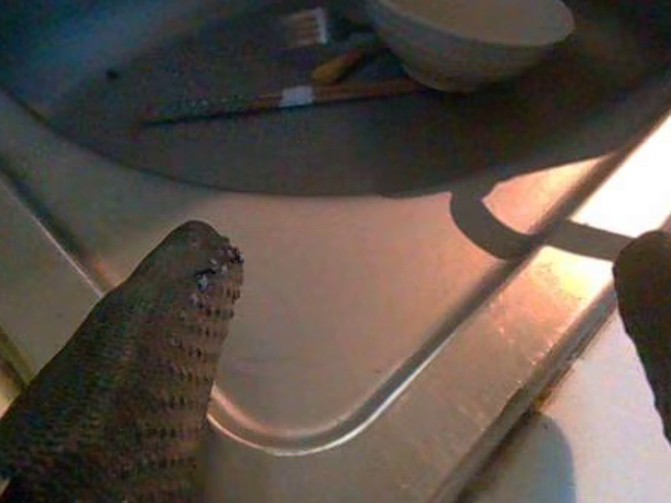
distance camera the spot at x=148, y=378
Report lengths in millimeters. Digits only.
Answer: 70
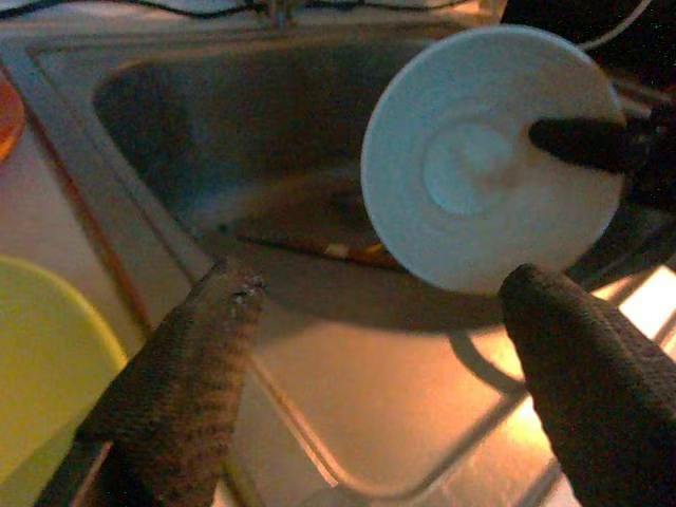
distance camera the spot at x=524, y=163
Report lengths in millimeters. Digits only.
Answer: 274
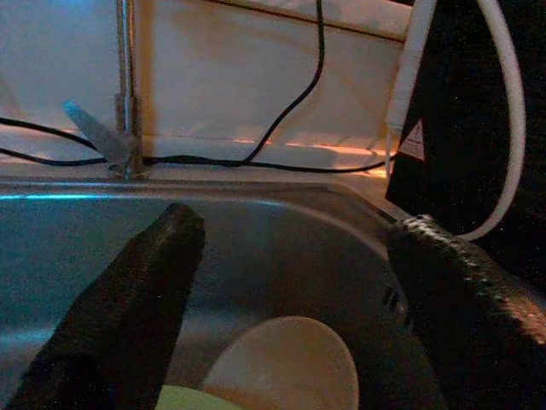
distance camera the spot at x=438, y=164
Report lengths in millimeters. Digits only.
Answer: 334
